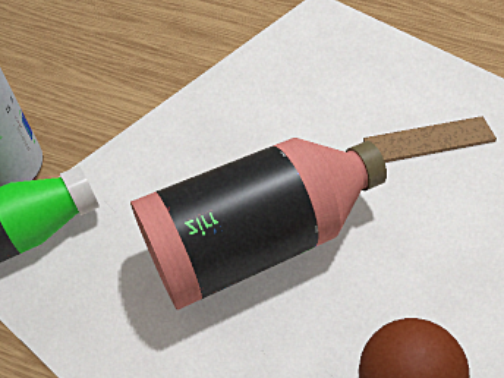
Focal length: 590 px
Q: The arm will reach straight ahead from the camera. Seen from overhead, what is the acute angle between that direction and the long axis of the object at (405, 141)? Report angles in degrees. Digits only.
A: 83
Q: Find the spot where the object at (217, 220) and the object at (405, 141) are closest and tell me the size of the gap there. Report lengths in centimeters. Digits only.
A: 2.9
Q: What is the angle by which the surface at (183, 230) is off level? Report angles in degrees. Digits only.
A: 25
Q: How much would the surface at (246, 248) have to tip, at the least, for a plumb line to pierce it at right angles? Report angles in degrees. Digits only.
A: 64
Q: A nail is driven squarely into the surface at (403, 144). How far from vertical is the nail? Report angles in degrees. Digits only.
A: 0
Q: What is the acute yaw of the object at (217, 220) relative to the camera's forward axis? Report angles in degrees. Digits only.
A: 68
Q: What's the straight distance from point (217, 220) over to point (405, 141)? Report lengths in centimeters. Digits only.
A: 18.1
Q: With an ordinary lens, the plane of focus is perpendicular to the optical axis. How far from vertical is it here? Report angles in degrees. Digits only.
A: 51
